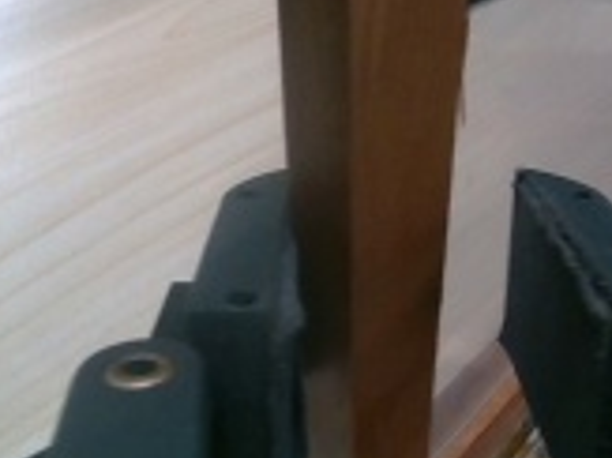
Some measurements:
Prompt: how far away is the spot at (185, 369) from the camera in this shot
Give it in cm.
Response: The spot at (185, 369) sits 6.7 cm from the camera.

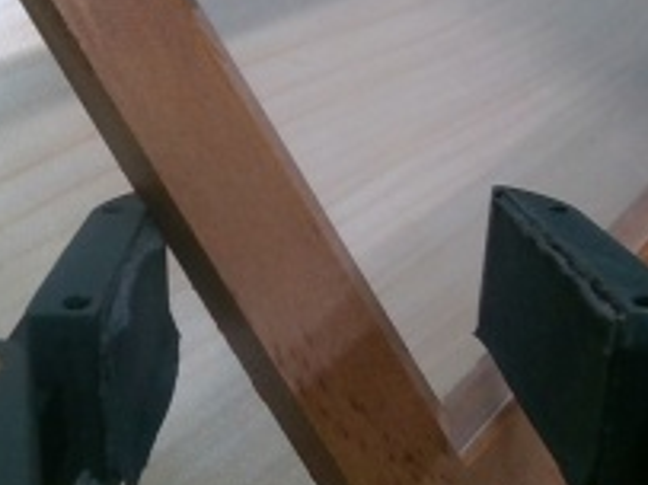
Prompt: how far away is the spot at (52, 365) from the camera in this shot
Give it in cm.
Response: The spot at (52, 365) sits 7.0 cm from the camera.

